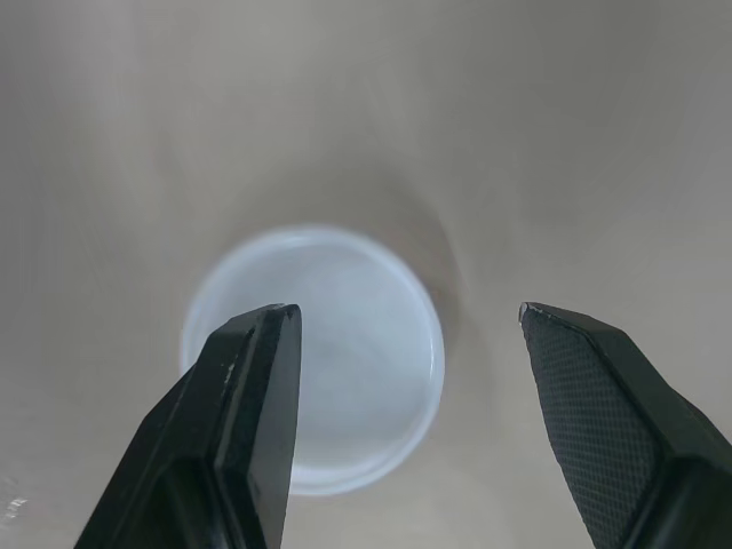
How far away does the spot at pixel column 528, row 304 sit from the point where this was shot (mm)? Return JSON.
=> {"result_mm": 102}
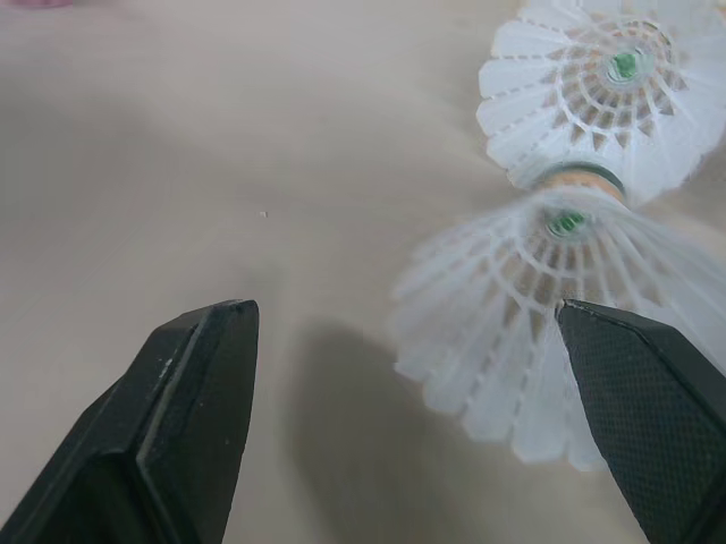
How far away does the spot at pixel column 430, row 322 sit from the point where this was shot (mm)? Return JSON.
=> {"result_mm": 116}
